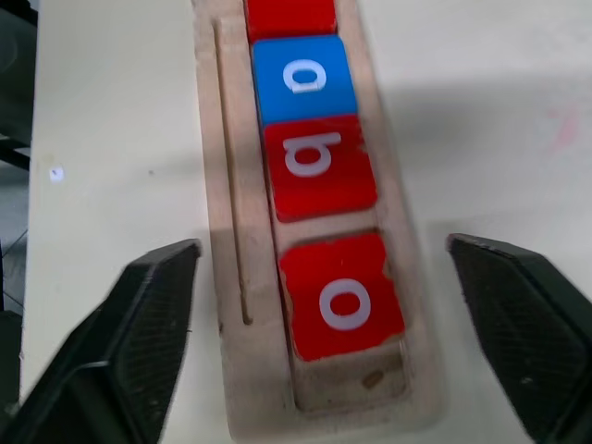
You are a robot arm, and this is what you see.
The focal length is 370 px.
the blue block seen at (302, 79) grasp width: 3cm
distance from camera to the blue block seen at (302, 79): 12cm
